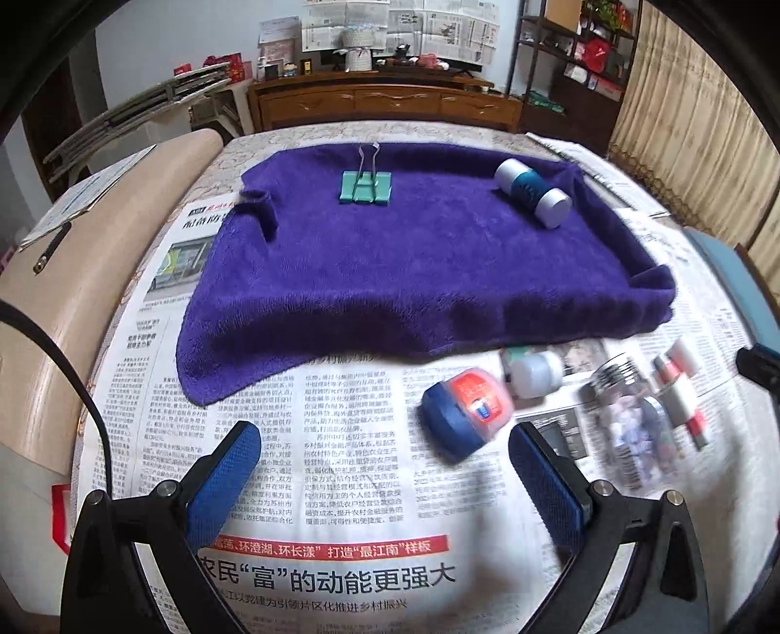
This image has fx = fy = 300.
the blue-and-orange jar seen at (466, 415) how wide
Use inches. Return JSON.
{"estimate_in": 1.6}
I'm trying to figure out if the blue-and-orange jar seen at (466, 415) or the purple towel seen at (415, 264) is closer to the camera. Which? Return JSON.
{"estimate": "blue-and-orange jar"}
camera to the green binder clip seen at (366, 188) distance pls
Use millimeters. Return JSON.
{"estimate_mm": 231}
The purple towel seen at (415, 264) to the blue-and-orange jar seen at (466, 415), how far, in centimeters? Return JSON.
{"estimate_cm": 11.1}
